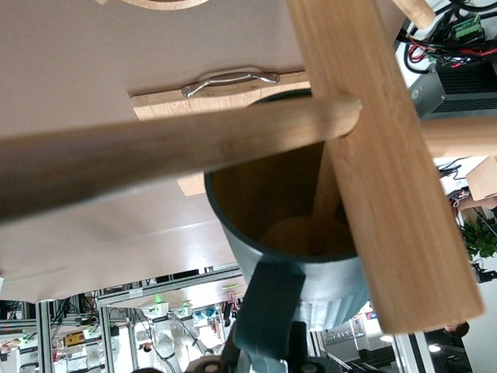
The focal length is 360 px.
**Question:** Which way, left or right, would the cup travel in the picture if someone kicked it straight at the peg?
**Answer:** left

**Question:** If a horizontal line sweeps down the photo from its top edge, which would it touch first, the handle or the peg?
**Answer:** the peg

**Question:** If this scene were split into depth-ordered layers for compositing, would the layer for the peg sit above the layer for the cup?
**Answer:** yes

**Question:** If the two objects were actually the same size, which would look bigger in the image, the peg or the handle?
**Answer:** the peg

**Question:** If you stuck a marker halfway between the handle and the peg, which side of the marker would the handle be on, right or left?
**Answer:** right

**Question:** If a printer prints this photo starting from its top edge, which of the peg or the handle gets printed first?
**Answer:** the peg

